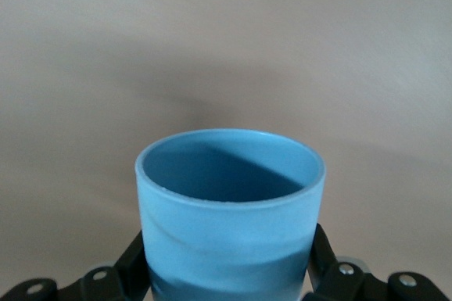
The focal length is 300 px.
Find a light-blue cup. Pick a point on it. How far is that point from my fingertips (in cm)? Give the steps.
Where the fingertips would meet: at (232, 234), depth ≈ 16.4 cm
Light-blue cup: at (244, 245), depth ≈ 10.6 cm
Forward = object depth - fingertip depth = 10.6 - 16.4 = -5.8 cm
Right of the fingertips ≈ 0.8 cm
Down from the fingertips ≈ -1.7 cm
Total distance = sqrt(forward^2 + right^2 + down^2) = sqrt((-5.8)^2 + 0.8^2 + (-1.7)^2) = 6.1 cm
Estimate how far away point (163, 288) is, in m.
0.12
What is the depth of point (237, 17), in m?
0.26
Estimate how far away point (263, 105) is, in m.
0.28
